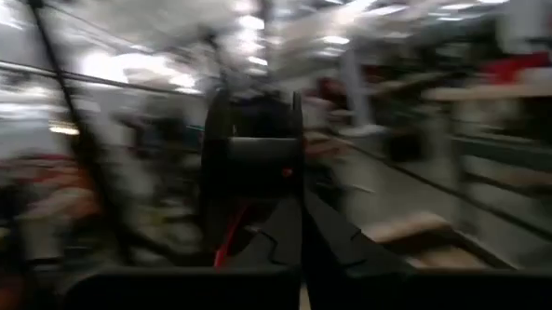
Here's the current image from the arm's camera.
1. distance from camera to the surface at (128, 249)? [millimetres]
Around 659 mm
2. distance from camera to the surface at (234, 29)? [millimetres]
Around 4334 mm
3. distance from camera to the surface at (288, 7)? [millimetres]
Around 4325 mm
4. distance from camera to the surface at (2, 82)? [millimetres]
Around 3243 mm
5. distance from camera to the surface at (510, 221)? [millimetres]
Around 2055 mm
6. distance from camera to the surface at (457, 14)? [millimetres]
Around 4155 mm
